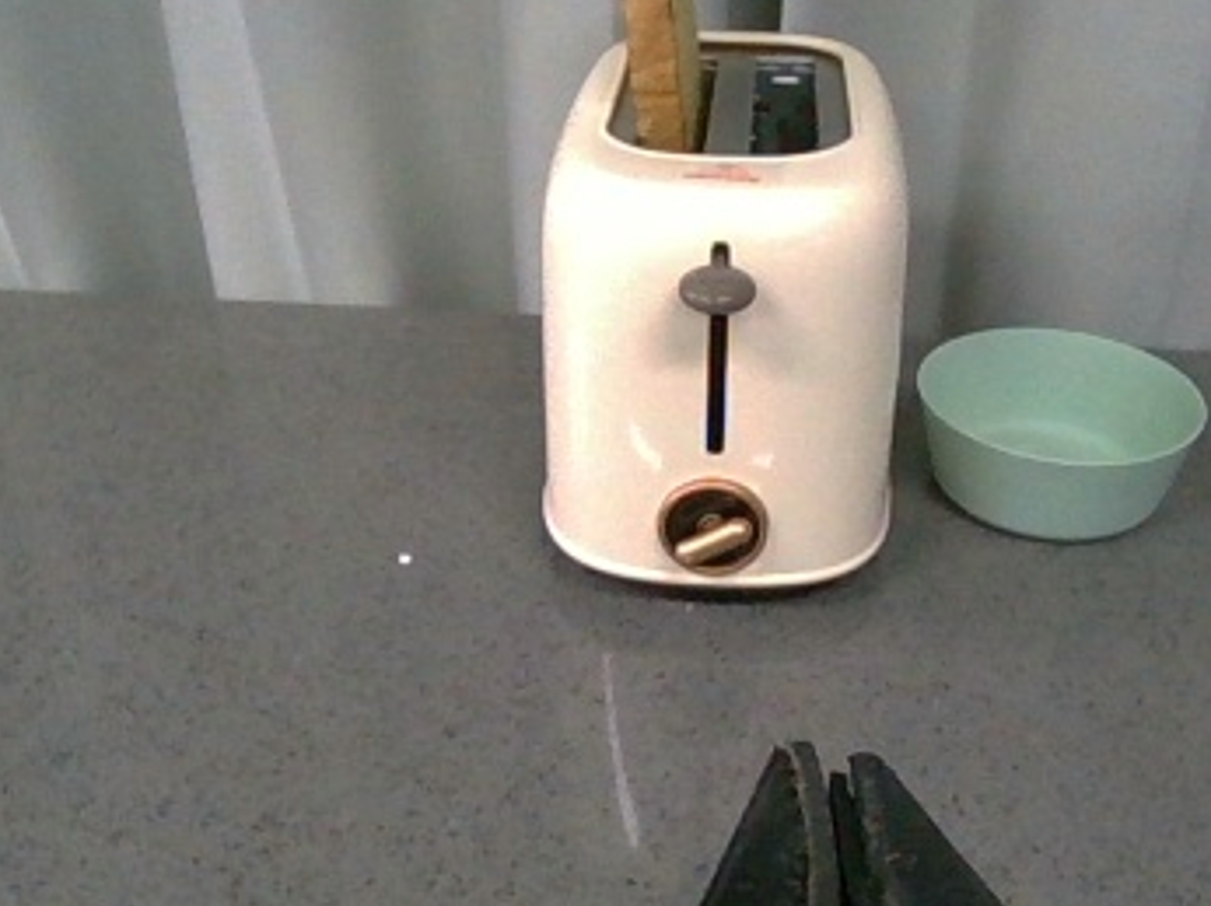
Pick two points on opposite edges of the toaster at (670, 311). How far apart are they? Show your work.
True size ~ 12.4 cm
Opposite edges: (544, 311), (901, 311)
Size in pixels = 901 - 544 = 357 px
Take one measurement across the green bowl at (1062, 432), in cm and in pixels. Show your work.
True size ~ 11.4 cm
Opposite edges: (929, 435), (1198, 435)
Size in pixels = 1198 - 929 = 269 px
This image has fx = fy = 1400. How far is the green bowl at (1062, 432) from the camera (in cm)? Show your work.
Distance from the camera = focal length * true size / size in pixels = 1400 * 11.4 / 269 = 59.3 cm
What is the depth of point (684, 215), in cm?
45.3
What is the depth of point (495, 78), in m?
0.708
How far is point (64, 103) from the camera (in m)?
0.730
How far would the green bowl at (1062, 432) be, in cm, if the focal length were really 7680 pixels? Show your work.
Distance from the camera = focal length * true size / size in pixels = 7680 * 11.4 / 269 = 325.5 cm
